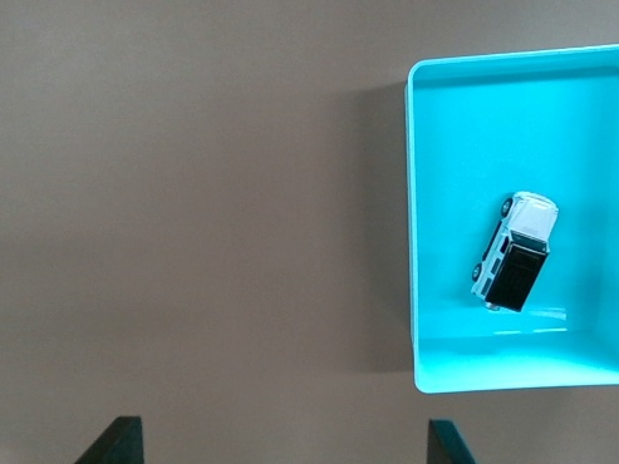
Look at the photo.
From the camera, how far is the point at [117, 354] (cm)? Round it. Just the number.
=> 61
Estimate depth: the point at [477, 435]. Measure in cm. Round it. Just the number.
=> 61
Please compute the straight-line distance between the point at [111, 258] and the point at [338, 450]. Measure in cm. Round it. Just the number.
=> 38
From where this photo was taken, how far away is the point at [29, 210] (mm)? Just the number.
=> 571
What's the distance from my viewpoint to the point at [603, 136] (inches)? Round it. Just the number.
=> 20
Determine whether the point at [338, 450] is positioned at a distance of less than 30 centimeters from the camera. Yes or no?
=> No.
